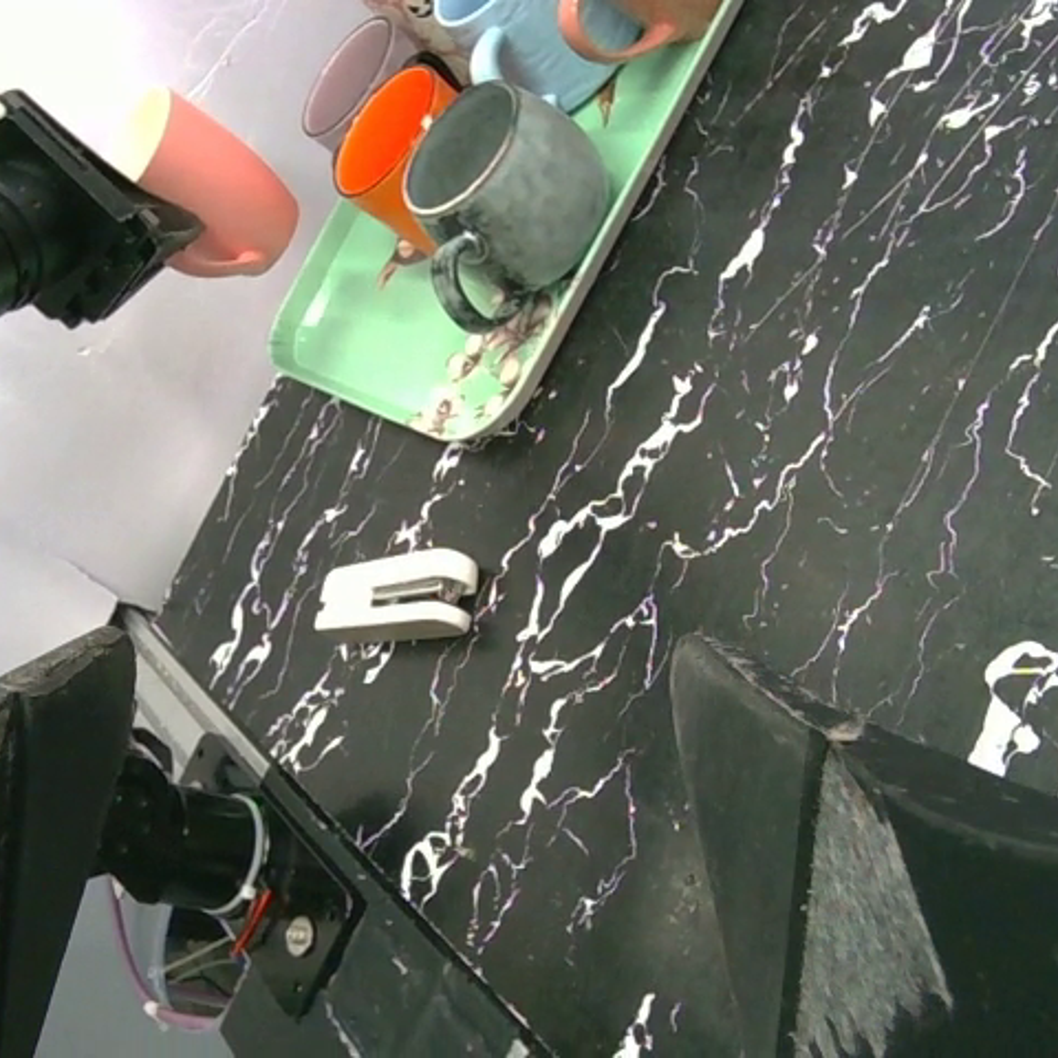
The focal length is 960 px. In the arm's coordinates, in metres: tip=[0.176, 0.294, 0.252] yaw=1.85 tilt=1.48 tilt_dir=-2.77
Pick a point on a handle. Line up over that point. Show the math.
Handle: pixel (463, 247)
Spot straight below the gripper: (967, 887)
Gap right in the image ≈ -0.119 m
Gap up in the image ≈ 0.316 m
Image right, in the arm's axes = (cos(yaw), sin(yaw)) = (cos(1.85), sin(1.85)) = (-0.276, 0.961)
Image up, in the arm's axes = (-sin(yaw), cos(yaw)) = (-0.961, -0.276)
Move = gap right × image right + gap up × image up = -0.119 × (-0.276, 0.961) + 0.316 × (-0.961, -0.276) = (-0.271, -0.202) m
Goal = tip + move = (0.176, 0.294) + (-0.271, -0.202) = (-0.095, 0.092) m
Distance to move = √((-0.271)² + (-0.202)²) = 0.338 m
Lined up before moving (within 0.02 m)? 0.338 ≥ 0.02, so no
